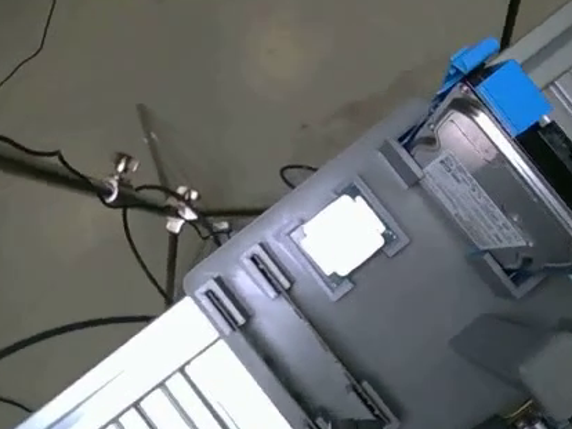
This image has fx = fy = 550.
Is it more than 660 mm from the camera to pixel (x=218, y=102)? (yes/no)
yes
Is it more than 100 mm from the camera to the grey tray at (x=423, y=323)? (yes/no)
yes
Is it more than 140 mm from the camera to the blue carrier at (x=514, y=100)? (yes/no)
yes
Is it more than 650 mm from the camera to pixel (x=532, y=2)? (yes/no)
yes
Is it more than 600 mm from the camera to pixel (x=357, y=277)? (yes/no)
no
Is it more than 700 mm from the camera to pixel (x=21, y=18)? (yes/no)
yes
